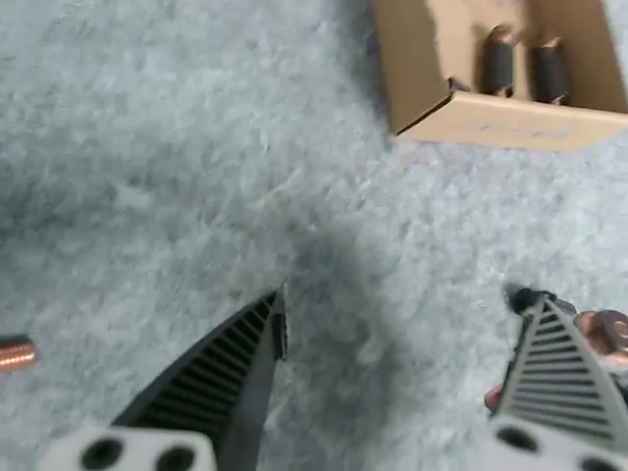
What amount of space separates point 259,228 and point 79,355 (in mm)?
92

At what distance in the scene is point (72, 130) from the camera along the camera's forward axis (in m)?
0.189

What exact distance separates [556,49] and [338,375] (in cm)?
28.6

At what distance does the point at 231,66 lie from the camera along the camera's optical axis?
22.8 centimetres

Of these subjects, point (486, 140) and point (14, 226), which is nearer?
point (14, 226)

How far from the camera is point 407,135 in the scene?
10.28 inches

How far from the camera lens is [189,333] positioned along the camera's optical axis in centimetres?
19.1

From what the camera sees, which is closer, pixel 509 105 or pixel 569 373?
pixel 569 373

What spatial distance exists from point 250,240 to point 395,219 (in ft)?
0.283

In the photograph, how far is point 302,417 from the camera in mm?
202

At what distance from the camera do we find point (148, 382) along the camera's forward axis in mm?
181

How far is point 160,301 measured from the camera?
0.620 feet

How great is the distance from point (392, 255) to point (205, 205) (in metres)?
0.104

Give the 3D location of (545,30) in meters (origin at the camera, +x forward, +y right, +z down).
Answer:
(0.341, 0.177, -0.157)

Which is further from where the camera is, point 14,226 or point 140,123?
point 140,123

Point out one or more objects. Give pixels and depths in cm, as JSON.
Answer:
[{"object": "loose copper bolt", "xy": [15, 351], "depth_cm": 16.0}]

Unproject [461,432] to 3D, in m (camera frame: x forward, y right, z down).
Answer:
(0.236, 0.078, 0.104)

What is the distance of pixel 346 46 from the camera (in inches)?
10.35
